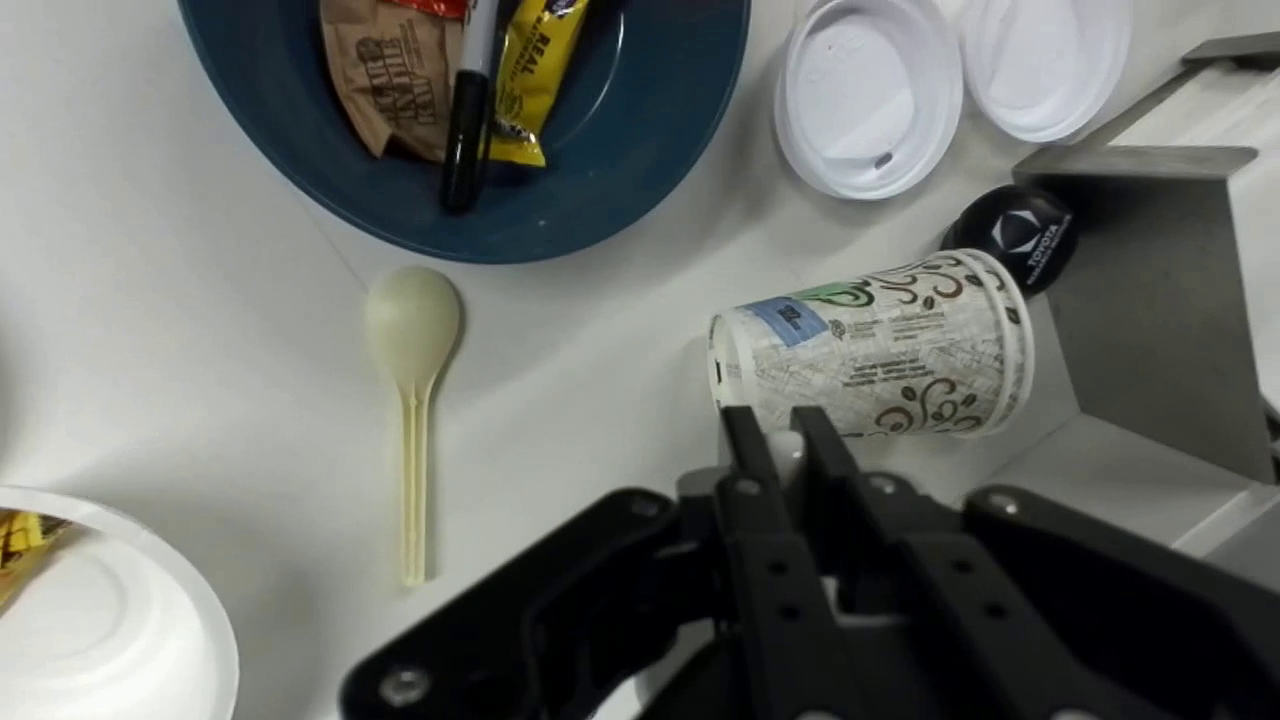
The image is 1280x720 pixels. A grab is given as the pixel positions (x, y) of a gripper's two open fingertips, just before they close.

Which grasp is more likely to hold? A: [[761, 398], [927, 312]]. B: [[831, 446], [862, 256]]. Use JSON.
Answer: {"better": "B", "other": "too_narrow"}

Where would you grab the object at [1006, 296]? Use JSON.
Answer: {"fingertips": [[854, 445], [858, 261]]}

